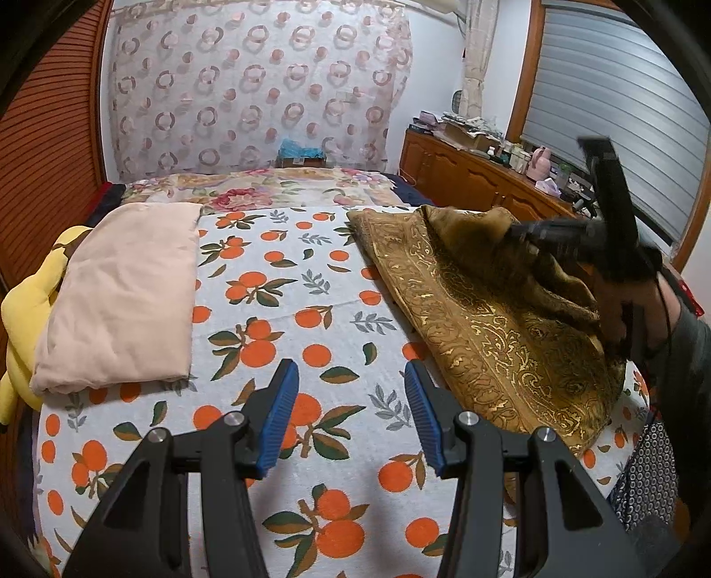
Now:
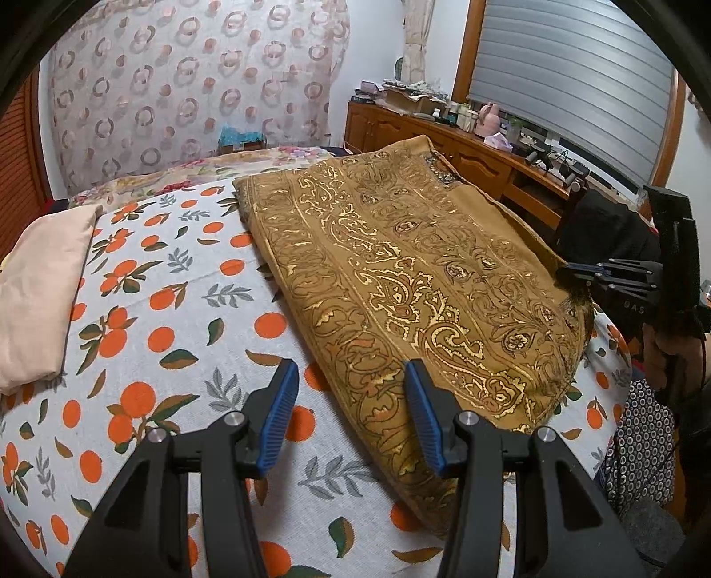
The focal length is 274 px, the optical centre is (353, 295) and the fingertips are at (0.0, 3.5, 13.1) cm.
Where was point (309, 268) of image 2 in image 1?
[437, 320]
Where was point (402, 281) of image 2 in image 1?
[500, 334]
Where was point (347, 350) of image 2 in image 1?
[473, 387]
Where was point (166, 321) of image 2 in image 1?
[319, 339]
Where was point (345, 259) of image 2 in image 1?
[458, 313]
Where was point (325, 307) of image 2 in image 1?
[455, 354]
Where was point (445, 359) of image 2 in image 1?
[530, 395]
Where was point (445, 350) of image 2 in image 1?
[530, 389]
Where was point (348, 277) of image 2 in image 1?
[466, 331]
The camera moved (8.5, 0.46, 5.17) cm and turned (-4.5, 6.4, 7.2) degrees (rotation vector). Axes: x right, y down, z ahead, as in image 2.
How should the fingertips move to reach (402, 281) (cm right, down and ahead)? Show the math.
Same point in image 1: (500, 334)
Lens distortion: too large to triangulate
Estimated depth ≈ 20.0 cm
Right of the camera = (x − centre x) × depth / focal length = (402 − 353) × 20.0 / 274 = 3.6 cm
Down from the camera = (y − centre y) × depth / focal length = (281 − 295) × 20.0 / 274 = -1.0 cm
From the fingertips = (right, down, depth) − fingertips = (3.6, -1.0, 20.0) − (0.0, 3.5, 13.1) = (3.6, -4.5, 6.9) cm
Would the fingertips close on that exact spot? no
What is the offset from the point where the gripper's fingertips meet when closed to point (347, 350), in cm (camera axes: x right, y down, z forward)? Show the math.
Same point in image 1: (473, 387)
Lens distortion: too large to triangulate
Estimated depth ≈ 14.1 cm
Right of the camera = (x − centre x) × depth / focal length = (347 − 353) × 14.1 / 274 = -0.3 cm
Down from the camera = (y − centre y) × depth / focal length = (350 − 295) × 14.1 / 274 = 2.8 cm
From the fingertips = (right, down, depth) − fingertips = (-0.3, 2.8, 14.1) − (0.0, 3.5, 13.1) = (-0.3, -0.7, 1.0) cm
Would the fingertips close on that exact spot? maybe
